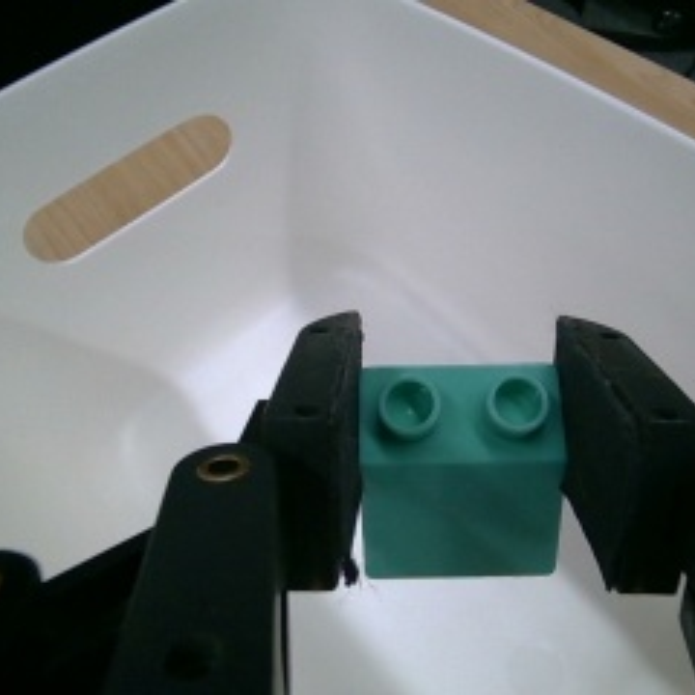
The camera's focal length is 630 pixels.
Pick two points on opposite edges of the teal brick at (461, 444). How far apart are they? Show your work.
True span ≈ 3.7 cm
Edge pixels: (460, 367), (464, 576)
Apparent span = √((464 - 460)² + (576 - 367)²) = 209 px
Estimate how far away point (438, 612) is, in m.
0.233
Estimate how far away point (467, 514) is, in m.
0.100
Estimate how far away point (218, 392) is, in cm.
29.1
